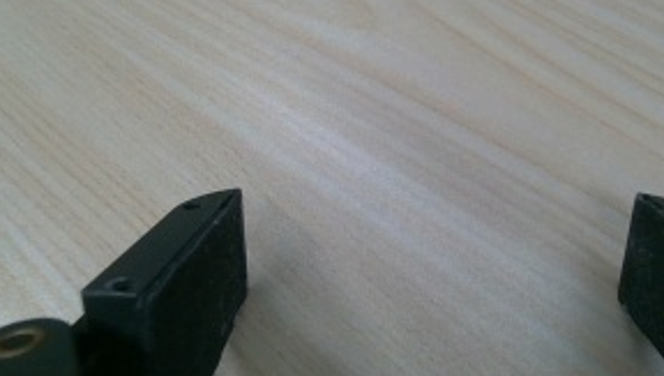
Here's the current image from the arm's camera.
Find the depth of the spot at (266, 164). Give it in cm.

around 12.3 centimeters

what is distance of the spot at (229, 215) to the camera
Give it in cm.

around 8.3 centimeters

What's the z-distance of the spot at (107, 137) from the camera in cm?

around 13.1 centimeters

